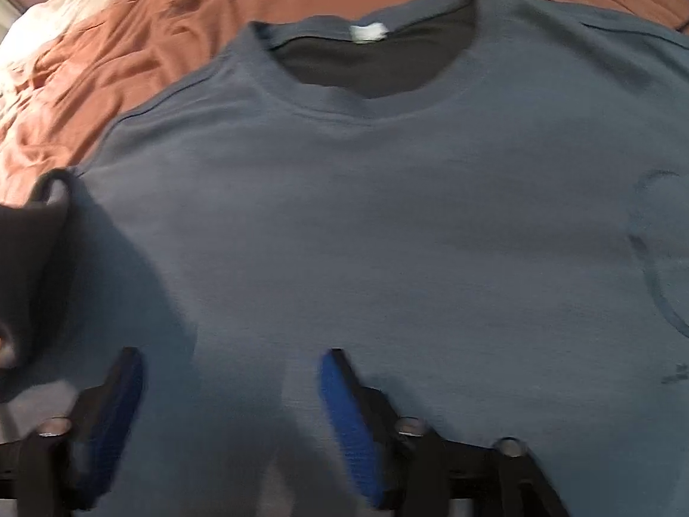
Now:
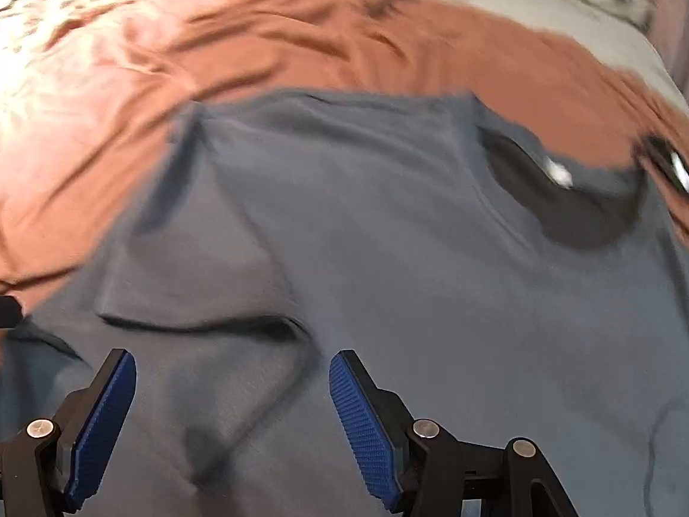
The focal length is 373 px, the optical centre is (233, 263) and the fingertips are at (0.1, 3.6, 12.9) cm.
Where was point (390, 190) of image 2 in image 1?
[205, 151]
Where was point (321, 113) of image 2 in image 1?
[137, 125]
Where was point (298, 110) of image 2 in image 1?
[124, 132]
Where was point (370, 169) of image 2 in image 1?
[187, 145]
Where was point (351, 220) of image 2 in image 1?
[184, 196]
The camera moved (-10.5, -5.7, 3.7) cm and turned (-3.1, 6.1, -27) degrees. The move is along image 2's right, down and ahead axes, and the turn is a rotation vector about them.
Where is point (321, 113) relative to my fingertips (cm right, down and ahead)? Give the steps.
Same point in image 1: (137, 125)
Lens distortion: large, but it has little effect on this depth
With the camera's turn undone = (137, 125) rotated by (3.1, -6.1, 27) degrees = (175, 59)
Shift in x = 175 - 321 = -146 px
Pixels from centre = 175 - 233 = -58 px
Depth = (focal length * move right - pixels from centre * move ahead) / shift = (373 * (-10.5) - (-58) * 3.7) / (-146) = (-3916.5 - (-214.6)) / (-146) = -3701.9 / (-146) = 25.4 cm
Right of the camera ~ 6.5 cm
Down from the camera ~ -11.0 cm
Offset = (right, down, depth) - fingertips = (6.5, -11.0, 25.4) - (0.1, 3.6, 12.9) = (6.4, -14.6, 12.5) cm
Between the fingers? no
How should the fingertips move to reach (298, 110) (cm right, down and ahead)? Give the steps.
Same point in image 1: (124, 132)
Lens distortion: small
With the camera's turn undone = (124, 132) rotated by (3.1, -6.1, 27) degrees = (159, 59)
Shift in x = 159 - 298 = -139 px
Pixels from centre = 159 - 233 = -74 px
Depth = (focal length * move right - pixels from centre * move ahead) / shift = (373 * (-10.5) - (-74) * 3.7) / (-139) = (-3916.5 - (-273.8)) / (-139) = -3642.7 / (-139) = 26.2 cm
Right of the camera ~ 5.0 cm
Down from the camera ~ -11.7 cm
Offset = (right, down, depth) - fingertips = (5.0, -11.7, 26.2) - (0.1, 3.6, 12.9) = (4.9, -15.3, 13.3) cm
Between the fingers? no
